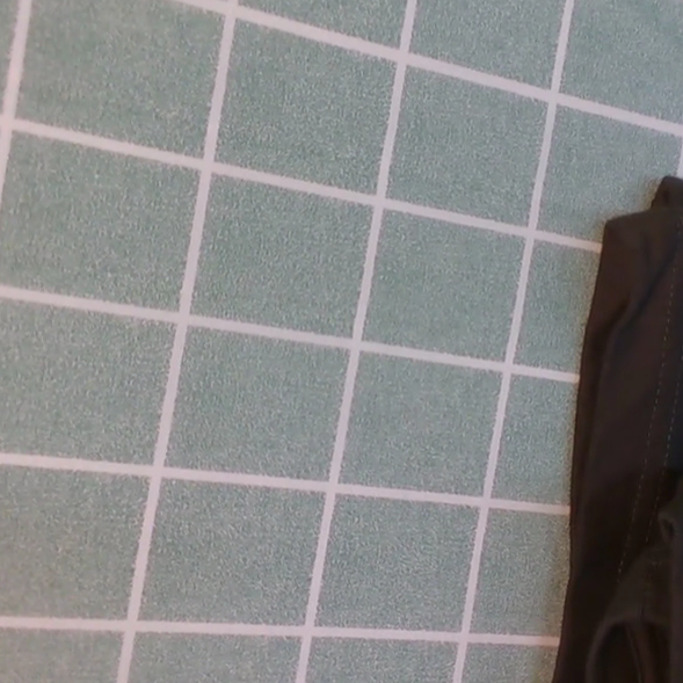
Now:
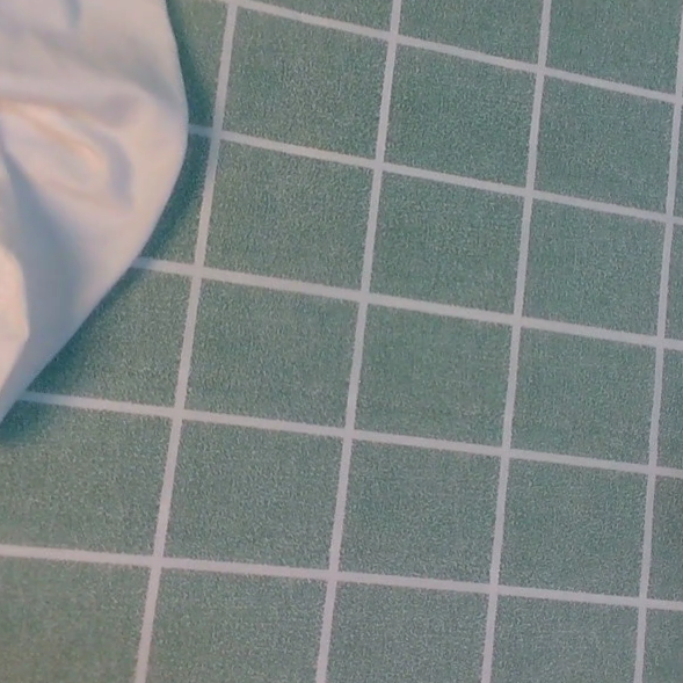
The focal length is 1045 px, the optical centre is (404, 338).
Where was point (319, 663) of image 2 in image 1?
[164, 408]
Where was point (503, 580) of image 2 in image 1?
[367, 338]
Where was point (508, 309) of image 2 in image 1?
[394, 42]
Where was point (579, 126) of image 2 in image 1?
out of view
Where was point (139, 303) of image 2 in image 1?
out of view
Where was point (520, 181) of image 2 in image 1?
out of view
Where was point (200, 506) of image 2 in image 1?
[32, 230]
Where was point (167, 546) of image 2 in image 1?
out of view
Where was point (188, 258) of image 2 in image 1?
out of view
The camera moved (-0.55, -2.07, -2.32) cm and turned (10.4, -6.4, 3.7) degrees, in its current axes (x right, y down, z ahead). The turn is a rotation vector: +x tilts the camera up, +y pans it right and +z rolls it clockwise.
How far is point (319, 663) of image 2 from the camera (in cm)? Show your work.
Match in image 1: (164, 408)
Lens distortion: small
With the camera's turn undone = (164, 408) rotated by (-10.4, 6.4, -3.7) degrees = (290, 612)
Disparity in y = 612 - 663 = -51 px
Pixels from centre = 612 - 338 = 274 px
Depth = (focal length · move down - pixels from centre · move ahead) / disparity = (1045 · (-2.07) - 274 · (-2.32)) / (-51) = (-2163.15 - (-635.68)) / (-51) = -1527.47 / (-51) = 30.0 cm
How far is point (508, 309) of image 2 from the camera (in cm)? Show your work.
Match in image 1: (394, 42)
Lens distortion: small
With the camera's turn undone = (394, 42) rotated by (-10.4, 6.4, -3.7) degrees = (497, 236)
Disparity in y = 236 - 309 = -73 px
Pixels from centre = 236 - 338 = -102 px
Depth = (focal length · move down - pixels from centre · move ahead) / disparity = (1045 · (-2.07) - (-102) · (-2.32)) / (-73) = (-2163.15 - 236.64) / (-73) = -2399.79 / (-73) = 32.9 cm
